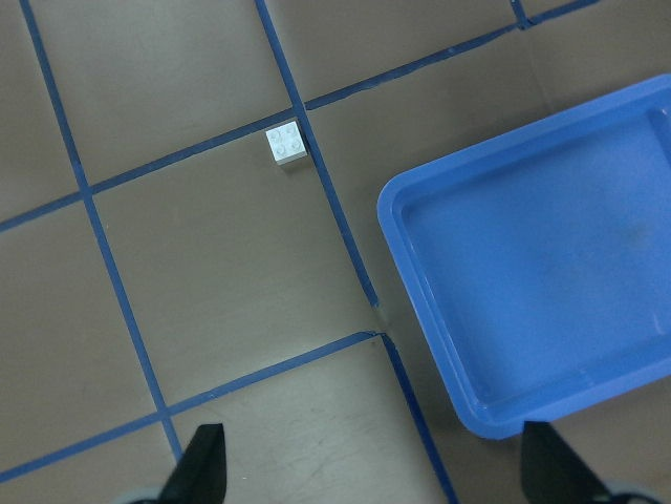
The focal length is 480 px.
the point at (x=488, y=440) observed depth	47 centimetres
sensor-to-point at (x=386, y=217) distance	45 centimetres
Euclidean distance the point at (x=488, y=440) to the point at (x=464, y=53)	38 centimetres
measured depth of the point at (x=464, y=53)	48 centimetres
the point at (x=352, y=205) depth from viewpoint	48 centimetres
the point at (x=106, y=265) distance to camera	49 centimetres
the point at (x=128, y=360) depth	49 centimetres
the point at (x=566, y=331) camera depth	47 centimetres
